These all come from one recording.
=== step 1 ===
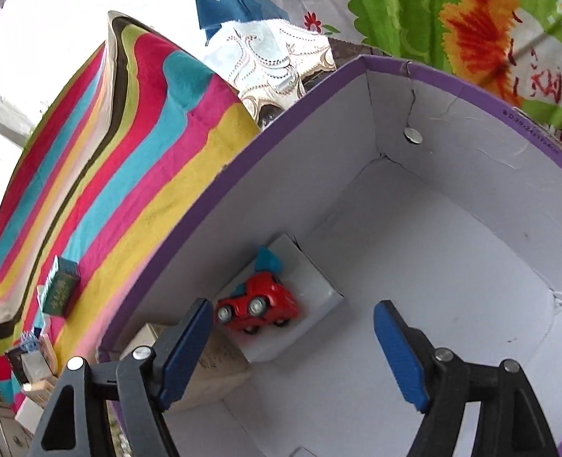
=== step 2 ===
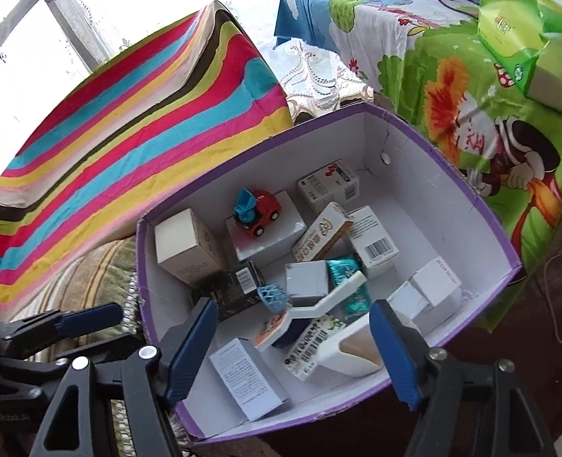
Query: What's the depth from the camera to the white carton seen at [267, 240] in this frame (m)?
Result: 0.294 metres.
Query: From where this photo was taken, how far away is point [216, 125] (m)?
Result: 0.327 metres.
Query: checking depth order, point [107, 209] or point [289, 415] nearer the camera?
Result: Point [289, 415].
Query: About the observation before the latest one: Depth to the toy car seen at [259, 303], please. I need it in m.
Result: 0.152 metres.
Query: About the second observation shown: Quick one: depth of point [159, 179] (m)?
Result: 0.303 metres.
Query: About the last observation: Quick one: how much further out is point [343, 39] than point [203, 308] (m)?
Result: 0.239 metres.
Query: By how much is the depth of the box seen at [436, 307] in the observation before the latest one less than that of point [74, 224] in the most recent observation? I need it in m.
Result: 0.163 metres.
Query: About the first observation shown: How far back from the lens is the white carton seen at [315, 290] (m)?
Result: 0.177 metres.
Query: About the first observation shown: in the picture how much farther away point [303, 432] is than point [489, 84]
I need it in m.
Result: 0.048 metres.
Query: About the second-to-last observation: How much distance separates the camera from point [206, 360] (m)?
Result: 0.169 metres.
